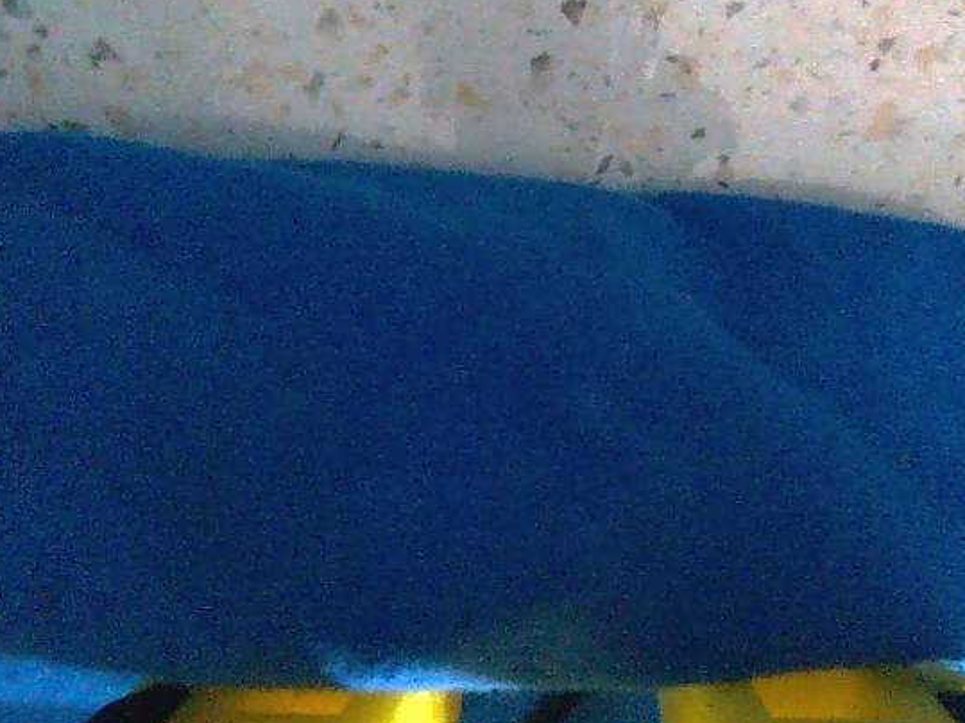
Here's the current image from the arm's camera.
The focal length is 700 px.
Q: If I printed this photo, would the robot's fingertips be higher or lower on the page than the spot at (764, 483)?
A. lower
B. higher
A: A
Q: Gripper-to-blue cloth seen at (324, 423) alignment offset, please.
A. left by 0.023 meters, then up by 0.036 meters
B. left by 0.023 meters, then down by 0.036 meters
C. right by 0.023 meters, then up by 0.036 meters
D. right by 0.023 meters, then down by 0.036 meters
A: A
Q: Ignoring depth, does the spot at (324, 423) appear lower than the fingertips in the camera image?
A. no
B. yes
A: A
